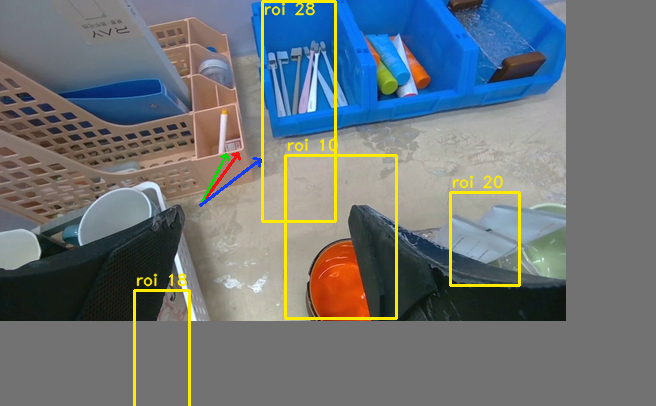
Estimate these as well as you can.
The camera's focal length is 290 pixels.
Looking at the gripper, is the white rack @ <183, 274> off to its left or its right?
left
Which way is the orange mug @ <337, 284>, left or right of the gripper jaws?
right
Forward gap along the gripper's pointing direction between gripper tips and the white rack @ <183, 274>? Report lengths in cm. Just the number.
3.7
